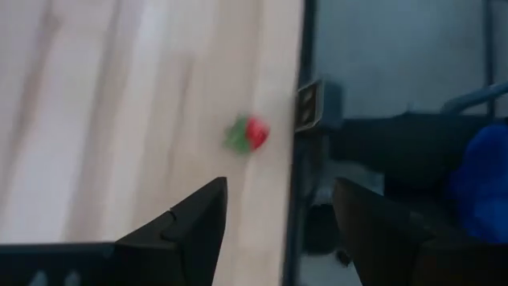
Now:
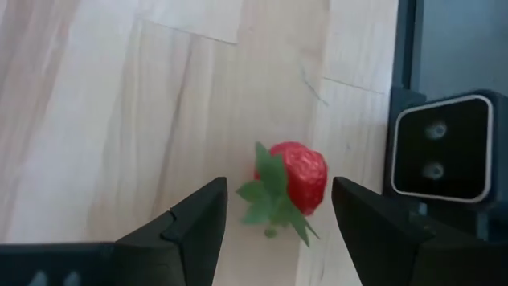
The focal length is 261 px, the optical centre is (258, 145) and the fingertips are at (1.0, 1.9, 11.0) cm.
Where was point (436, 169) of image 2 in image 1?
[307, 114]
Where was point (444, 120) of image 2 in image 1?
[311, 90]
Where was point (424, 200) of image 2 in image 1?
[303, 132]
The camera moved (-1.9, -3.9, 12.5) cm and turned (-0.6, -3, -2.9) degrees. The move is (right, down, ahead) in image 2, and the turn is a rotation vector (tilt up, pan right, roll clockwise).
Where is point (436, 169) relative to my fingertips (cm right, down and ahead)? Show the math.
Same point in image 1: (307, 114)
Lens distortion: small
With the camera's turn undone = (307, 114) rotated by (0.6, 3, 2.9) degrees = (323, 114)
Shift in x = 323 − 436 = -113 px
Pixels from centre = 323 − 258 = 65 px
Depth = (focal length × move right − pixels from centre × move ahead) ÷ shift = (261 × (-1.9) − 65 × 12.5) ÷ (-113) = (-495.9 − 812.5) ÷ (-113) = -1308.4 ÷ (-113) = 11.6 cm
Right of the camera = (x − centre x) × depth ÷ focal length = (436 − 258) × 11.6 ÷ 261 = 7.9 cm
Down from the camera = (y − centre y) × depth ÷ focal length = (169 − 145) × 11.6 ÷ 261 = 1.1 cm
Offset = (right, down, depth) − fingertips = (7.9, 1.1, 11.6) − (1.0, 1.9, 11.0) = (6.9, -0.8, 0.6) cm
Is that point where the fingertips would close? no
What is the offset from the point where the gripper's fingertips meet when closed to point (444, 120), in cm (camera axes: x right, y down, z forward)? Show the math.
Same point in image 1: (311, 90)
Lens distortion: small
With the camera's turn undone = (311, 90) rotated by (0.6, 3, 2.9) degrees = (328, 90)
Shift in x = 328 − 444 = -116 px
Pixels from centre = 328 − 258 = 70 px
Depth = (focal length × move right − pixels from centre × move ahead) ÷ shift = (261 × (-1.9) − 70 × 12.5) ÷ (-116) = (-495.9 − 875) ÷ (-116) = -1370.9 ÷ (-116) = 11.8 cm
Right of the camera = (x − centre x) × depth ÷ focal length = (444 − 258) × 11.8 ÷ 261 = 8.4 cm
Down from the camera = (y − centre y) × depth ÷ focal length = (120 − 145) × 11.8 ÷ 261 = -1.1 cm
Offset = (right, down, depth) − fingertips = (8.4, -1.1, 11.8) − (1.0, 1.9, 11.0) = (7.4, -3.0, 0.8) cm
Is that point where the fingertips would close? no
